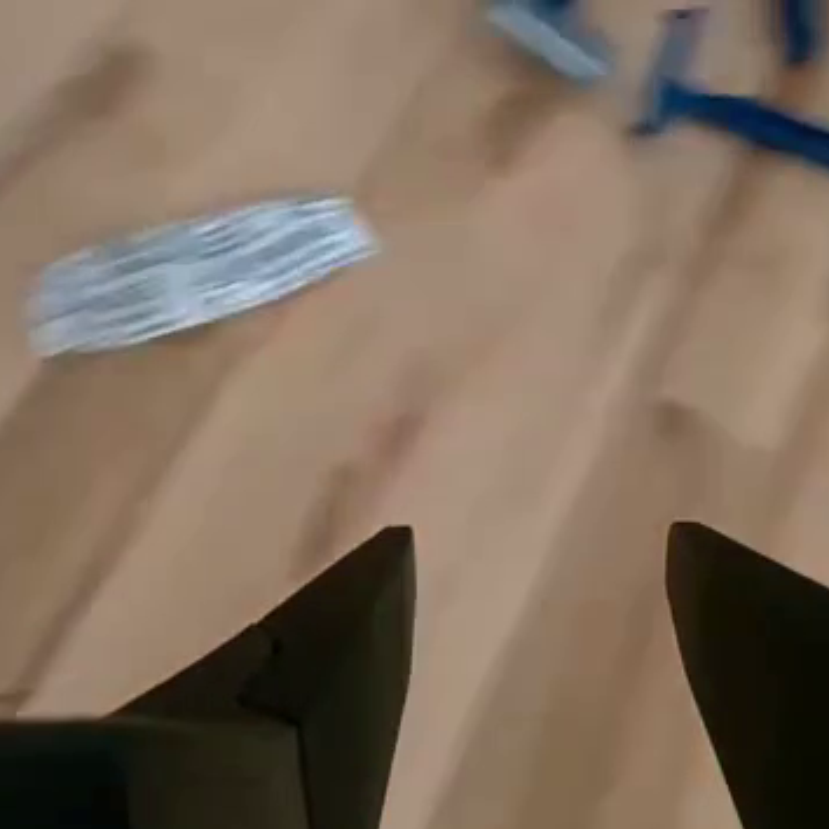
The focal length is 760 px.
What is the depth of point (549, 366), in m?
0.21
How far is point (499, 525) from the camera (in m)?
0.19
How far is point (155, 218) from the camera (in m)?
0.20
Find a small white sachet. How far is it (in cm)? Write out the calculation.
Pixel: (193, 270)
Opposite edges: (32, 318), (363, 223)
Size in pixels = sqrt((363 - 32)^2 + (318 - 223)^2) = 344 px
Real size ≈ 8.8 cm
Distance from the camera = focal length * real size / size in pixels = 760 * 8.8 / 344 = 19.4 cm
